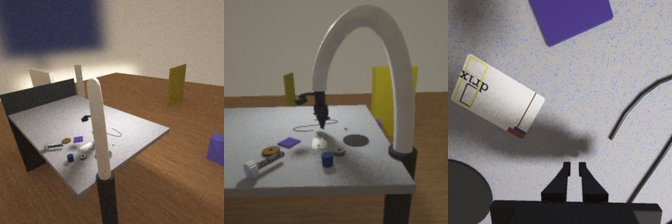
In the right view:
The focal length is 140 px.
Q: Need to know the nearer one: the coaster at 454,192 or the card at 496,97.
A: The card is the nearer one.
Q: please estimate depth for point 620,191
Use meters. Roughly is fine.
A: Its depth is about 0.16 m.
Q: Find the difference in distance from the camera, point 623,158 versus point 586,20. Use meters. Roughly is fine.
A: Point 623,158 sits 0.03 m further back.
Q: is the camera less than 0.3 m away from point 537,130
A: yes
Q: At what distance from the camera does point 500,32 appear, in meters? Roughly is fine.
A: Its depth is about 0.14 m.
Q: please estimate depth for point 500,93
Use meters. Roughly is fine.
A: It's 0.15 m away.
